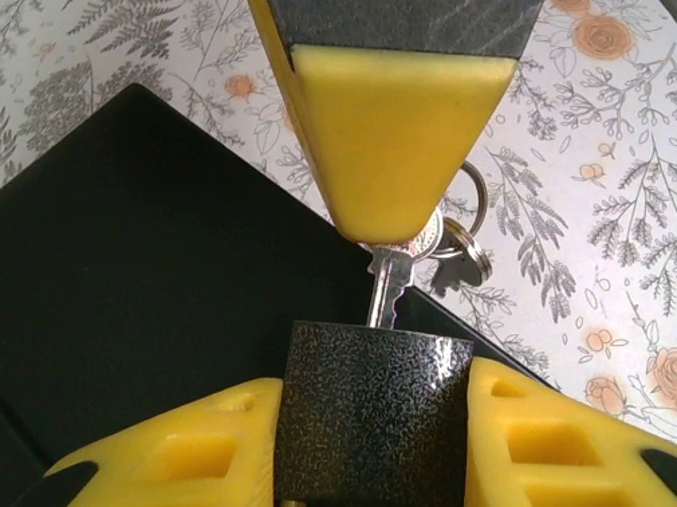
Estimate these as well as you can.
planar end effector move to the key = 4 mm to the right, 15 mm up
fingertips → the padlock = 11 mm
fingers to the key forward along the gripper's axis = 13 mm
